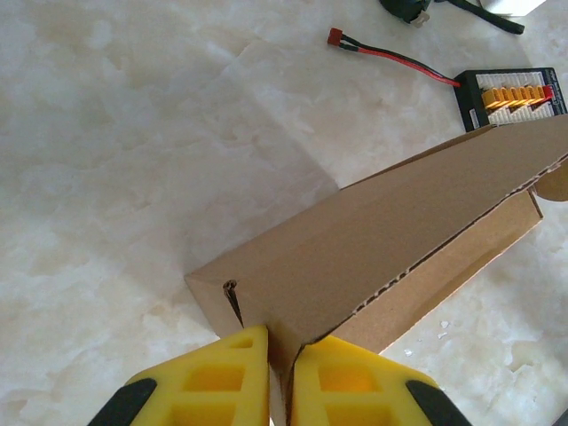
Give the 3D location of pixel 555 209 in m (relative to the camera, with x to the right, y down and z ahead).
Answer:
(0.316, -0.007, 0.394)

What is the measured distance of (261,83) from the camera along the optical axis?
300mm

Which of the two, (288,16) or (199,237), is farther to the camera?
(288,16)

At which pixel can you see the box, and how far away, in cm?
(372,240), 10.4 cm

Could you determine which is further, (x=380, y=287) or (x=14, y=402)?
(x=14, y=402)

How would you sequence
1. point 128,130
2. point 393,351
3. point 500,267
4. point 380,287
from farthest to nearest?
point 500,267
point 393,351
point 128,130
point 380,287

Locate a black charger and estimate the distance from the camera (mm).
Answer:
[510,93], 364 mm

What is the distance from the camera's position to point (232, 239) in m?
0.271

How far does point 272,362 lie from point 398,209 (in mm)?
66

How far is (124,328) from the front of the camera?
23.7cm

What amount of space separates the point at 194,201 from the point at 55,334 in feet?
0.414

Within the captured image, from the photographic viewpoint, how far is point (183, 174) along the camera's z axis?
267 mm

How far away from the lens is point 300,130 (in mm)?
305

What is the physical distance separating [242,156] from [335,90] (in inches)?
4.48

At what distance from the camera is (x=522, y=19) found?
0.432m

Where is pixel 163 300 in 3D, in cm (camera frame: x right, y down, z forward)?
(-8.1, 6.0, 24.8)

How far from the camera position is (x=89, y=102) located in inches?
9.96

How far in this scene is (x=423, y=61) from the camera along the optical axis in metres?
0.366

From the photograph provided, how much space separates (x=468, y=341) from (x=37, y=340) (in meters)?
0.350

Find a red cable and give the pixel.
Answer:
(390, 57)
